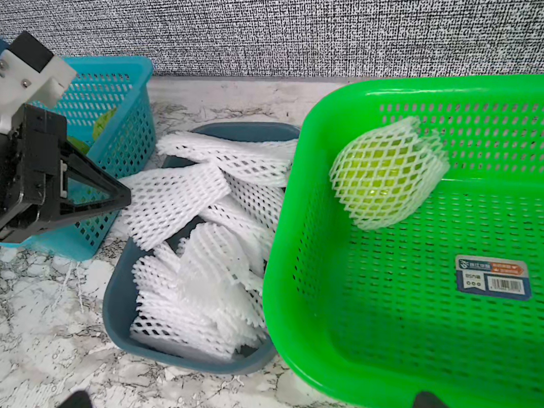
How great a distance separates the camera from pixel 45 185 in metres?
0.212

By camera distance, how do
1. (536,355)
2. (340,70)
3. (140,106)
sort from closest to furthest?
(536,355) → (140,106) → (340,70)

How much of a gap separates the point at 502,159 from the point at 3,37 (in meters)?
0.884

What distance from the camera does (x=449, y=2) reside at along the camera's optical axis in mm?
400

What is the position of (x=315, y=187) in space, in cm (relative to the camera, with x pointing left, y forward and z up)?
(-3.8, 31.0, 1.4)

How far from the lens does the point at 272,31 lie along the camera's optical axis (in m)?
0.491

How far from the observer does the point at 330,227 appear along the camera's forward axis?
0.338m

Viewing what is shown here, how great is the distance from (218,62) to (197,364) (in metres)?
0.446

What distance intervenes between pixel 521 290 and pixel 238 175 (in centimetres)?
26.5

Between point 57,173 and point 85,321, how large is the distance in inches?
8.32

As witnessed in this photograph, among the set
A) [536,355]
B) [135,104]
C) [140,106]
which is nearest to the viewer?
[536,355]

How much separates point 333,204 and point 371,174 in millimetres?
49

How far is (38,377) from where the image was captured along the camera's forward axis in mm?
337

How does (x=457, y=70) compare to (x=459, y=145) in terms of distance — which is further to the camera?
(x=457, y=70)

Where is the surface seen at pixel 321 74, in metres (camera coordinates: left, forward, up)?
(-0.070, 0.516, 0.175)

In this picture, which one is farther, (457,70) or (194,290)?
(457,70)

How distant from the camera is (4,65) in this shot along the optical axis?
250 millimetres

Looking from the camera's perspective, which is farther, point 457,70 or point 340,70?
point 340,70

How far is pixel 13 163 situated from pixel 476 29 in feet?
1.543

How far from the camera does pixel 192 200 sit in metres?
0.320

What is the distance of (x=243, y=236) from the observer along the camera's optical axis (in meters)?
0.303

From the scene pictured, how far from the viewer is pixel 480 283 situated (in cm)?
31.1

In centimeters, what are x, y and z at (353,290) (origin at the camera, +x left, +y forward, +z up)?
(-7.6, 32.9, -7.7)
